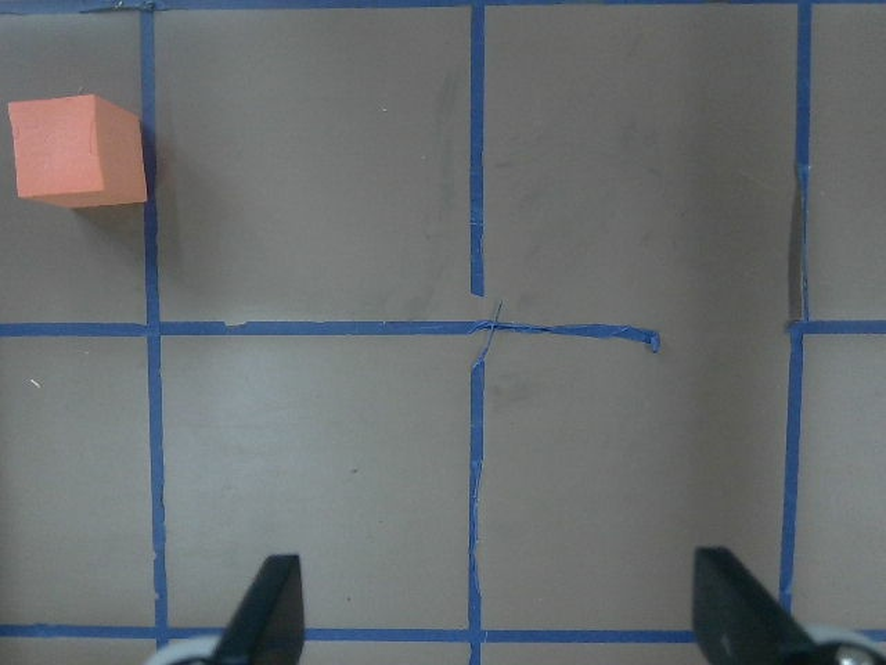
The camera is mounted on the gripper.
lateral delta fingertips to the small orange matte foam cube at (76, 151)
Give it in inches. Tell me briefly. Best guess: 10.1 inches left.
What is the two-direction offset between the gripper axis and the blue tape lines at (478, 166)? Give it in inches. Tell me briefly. You'd move 0.4 inches right and 5.8 inches up.
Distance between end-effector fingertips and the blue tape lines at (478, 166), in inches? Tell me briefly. My estimate: 14.2 inches.
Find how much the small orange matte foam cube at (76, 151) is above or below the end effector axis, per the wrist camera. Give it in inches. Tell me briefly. Around 5.9 inches up, I think.
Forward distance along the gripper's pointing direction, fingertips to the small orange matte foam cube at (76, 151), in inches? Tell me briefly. Around 10.7 inches to go.
